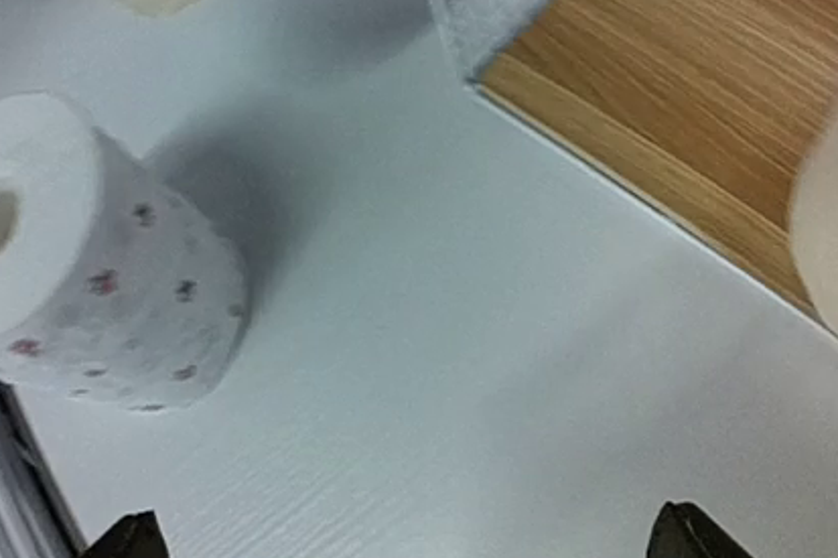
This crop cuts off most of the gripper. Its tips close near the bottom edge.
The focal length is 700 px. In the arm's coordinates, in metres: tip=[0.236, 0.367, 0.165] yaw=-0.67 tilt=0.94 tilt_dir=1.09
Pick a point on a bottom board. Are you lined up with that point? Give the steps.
Bottom board: pixel (688, 57)
Going straight down, the gripper lands at: (519, 526)
Offset right in the picture ≈ 0.093 m
Offset up in the picture ≈ 0.186 m
Picture right, in the arm's axes = (cos(yaw), sin(yaw)) = (cos(-0.67), sin(-0.67)) = (0.784, -0.621)
Picture up, in the arm's axes = (-sin(yaw), cos(yaw)) = (0.621, 0.784)
Move = offset right × picture right + offset up × picture up = 0.093 × (0.784, -0.621) + 0.186 × (0.621, 0.784) = (0.188, 0.088) m
Goal = tip + move = (0.236, 0.367) + (0.188, 0.088) = (0.424, 0.455) m
Length of the move = √(0.188² + 0.088²) = 0.208 m
Lined up (within 0.02 m)? 0.208 ≥ 0.02, so no
